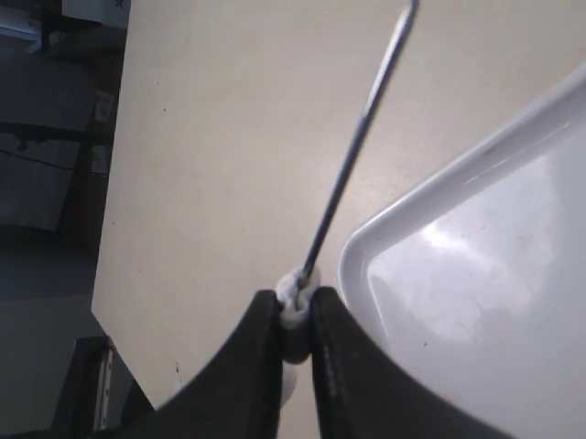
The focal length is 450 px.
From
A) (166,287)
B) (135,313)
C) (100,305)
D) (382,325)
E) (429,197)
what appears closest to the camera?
(429,197)

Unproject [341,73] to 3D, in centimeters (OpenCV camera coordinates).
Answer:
(3.5, -8.9, 31.7)

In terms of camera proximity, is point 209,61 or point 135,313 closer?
point 209,61

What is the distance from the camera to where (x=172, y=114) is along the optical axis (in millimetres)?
566

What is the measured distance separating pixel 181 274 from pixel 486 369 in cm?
35.9

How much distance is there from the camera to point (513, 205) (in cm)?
21.2

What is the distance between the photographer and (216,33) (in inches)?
18.98

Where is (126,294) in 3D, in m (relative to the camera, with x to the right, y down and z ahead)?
(-0.235, 0.133, 0.646)

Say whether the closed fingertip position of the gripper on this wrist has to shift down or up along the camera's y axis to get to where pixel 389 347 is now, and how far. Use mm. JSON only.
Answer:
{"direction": "down", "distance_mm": 52}

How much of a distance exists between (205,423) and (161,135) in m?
0.56

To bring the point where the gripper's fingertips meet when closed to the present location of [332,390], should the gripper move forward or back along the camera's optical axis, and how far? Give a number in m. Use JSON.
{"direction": "back", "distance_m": 0.043}

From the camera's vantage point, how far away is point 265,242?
375mm

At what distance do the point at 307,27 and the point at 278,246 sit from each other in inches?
6.84

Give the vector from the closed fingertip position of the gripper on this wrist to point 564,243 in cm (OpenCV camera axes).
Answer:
(11.4, -1.6, 7.3)

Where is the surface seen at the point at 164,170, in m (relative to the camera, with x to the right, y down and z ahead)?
(-0.161, -0.038, 0.574)

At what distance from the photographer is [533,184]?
0.20 meters

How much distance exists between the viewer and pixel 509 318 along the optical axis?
20.9cm

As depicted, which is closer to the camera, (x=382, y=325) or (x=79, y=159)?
(x=382, y=325)

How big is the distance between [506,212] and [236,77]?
0.30 metres

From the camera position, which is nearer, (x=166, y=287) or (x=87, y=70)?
(x=166, y=287)

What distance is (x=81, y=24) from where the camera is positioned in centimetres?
143.7

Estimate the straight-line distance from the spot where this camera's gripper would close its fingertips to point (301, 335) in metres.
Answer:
0.01

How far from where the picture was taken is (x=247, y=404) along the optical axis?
2.67 inches

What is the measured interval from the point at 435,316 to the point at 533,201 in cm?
7.8

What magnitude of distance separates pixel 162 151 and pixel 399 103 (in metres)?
0.39

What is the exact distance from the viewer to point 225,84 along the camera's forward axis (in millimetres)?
457

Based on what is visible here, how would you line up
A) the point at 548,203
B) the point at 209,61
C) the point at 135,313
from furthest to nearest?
the point at 135,313
the point at 209,61
the point at 548,203
